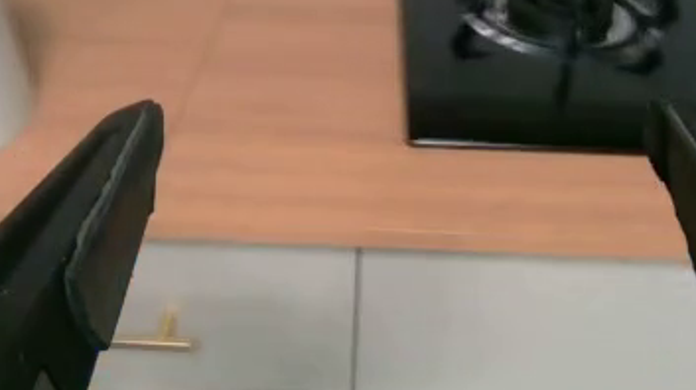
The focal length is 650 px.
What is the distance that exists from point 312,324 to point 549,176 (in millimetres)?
228

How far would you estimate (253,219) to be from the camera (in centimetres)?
46.2

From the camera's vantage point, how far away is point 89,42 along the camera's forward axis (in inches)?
24.80

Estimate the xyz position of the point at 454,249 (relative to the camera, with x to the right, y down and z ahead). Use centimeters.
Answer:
(7.6, 3.8, 46.2)

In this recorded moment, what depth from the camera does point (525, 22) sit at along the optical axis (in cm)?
65.6

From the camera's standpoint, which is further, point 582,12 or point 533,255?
point 582,12

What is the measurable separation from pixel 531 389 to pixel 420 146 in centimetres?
26.9

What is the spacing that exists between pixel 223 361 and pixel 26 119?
27.1 cm

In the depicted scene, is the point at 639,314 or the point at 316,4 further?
the point at 316,4

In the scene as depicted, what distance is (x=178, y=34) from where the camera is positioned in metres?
0.650

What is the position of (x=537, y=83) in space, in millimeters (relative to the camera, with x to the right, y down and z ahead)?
(177, -104, 589)

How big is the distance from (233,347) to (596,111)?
0.383 metres

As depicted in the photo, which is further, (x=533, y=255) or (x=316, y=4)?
(x=316, y=4)

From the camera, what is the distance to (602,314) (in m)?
0.525

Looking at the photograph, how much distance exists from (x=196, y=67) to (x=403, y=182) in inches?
9.60

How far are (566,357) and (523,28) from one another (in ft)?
1.071

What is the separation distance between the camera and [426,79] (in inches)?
23.15

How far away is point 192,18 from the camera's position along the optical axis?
2.214 feet

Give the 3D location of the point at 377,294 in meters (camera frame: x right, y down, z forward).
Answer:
(0.023, 0.078, 0.513)

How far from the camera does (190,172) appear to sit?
49.5cm

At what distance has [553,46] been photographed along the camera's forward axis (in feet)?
2.067
